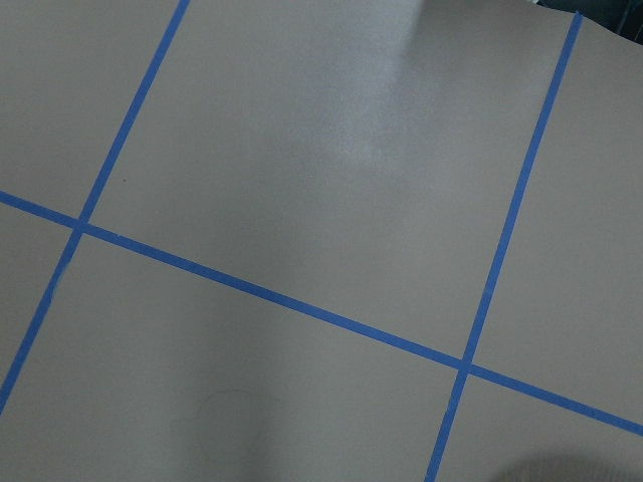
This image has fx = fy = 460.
distance camera the spot at pixel (415, 433)
=> 445 millimetres.
How far is the spot at pixel (119, 334) away from the spot at pixel (262, 355)?
=> 137 millimetres.
distance camera the spot at pixel (525, 288)
=> 469 millimetres.
How far is the spot at pixel (119, 131) located from the spot at pixel (415, 433)?
=> 416 millimetres.
How far from the spot at pixel (525, 288) is the spot at pixel (409, 264)?
=> 122 millimetres.
Along the viewing direction, how far away is the spot at pixel (409, 264)?
=> 465 millimetres.
